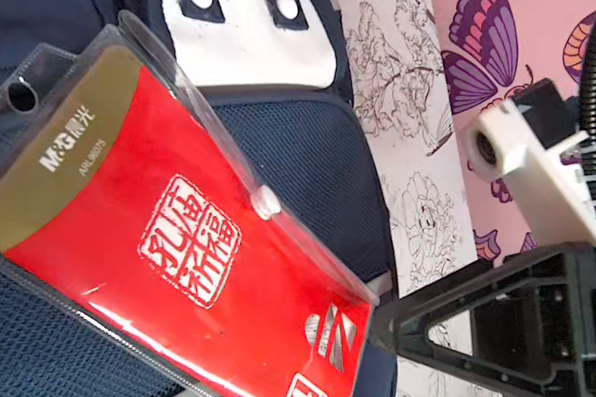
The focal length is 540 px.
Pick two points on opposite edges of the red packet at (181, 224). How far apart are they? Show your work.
Actual span ≈ 12.1 cm
Opposite edges: (25, 121), (363, 345)
Apparent span = √((363 - 25)² + (345 - 121)²) = 405 px
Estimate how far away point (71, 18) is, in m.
0.19
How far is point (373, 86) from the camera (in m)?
0.55
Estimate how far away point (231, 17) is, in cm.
25.2
